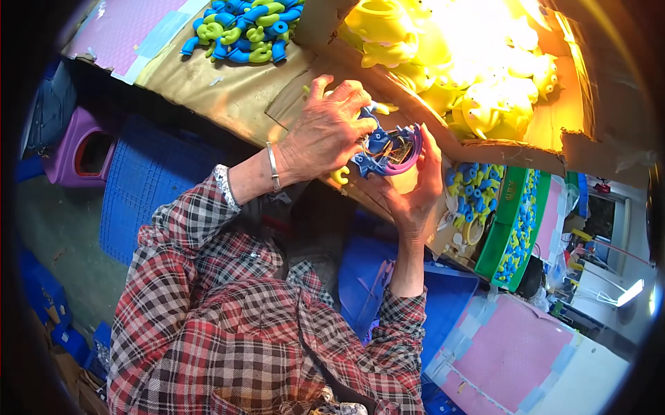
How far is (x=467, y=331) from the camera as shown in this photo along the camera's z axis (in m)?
0.73

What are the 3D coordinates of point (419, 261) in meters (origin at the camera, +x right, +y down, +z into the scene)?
(0.135, 0.079, 0.337)

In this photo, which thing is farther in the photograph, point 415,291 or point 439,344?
point 439,344

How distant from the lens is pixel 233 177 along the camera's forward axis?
0.743 feet

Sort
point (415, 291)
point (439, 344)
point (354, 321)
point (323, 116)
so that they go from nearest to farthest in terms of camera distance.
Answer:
1. point (323, 116)
2. point (415, 291)
3. point (354, 321)
4. point (439, 344)

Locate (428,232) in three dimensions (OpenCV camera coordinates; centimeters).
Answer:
(20.3, 4.1, 45.3)

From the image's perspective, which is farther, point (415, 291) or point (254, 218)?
point (254, 218)

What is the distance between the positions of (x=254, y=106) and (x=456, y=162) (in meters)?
0.45

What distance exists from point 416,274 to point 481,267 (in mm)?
357

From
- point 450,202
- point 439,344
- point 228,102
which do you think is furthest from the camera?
point 439,344

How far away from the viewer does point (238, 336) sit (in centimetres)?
16.9

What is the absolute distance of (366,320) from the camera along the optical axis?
1.711ft

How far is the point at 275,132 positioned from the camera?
0.29 metres

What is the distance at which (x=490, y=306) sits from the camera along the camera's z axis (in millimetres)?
697

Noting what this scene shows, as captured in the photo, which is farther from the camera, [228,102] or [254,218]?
[254,218]

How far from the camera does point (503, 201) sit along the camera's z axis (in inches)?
20.56

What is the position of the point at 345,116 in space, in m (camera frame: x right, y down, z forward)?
(0.007, -0.110, 0.219)

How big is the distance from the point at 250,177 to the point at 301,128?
0.269ft

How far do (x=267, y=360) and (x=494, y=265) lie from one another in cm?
63.9

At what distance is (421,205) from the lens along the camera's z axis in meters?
0.28

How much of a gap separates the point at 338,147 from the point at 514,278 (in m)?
0.90

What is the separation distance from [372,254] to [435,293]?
41.4 cm

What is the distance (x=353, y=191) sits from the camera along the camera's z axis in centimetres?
36.3
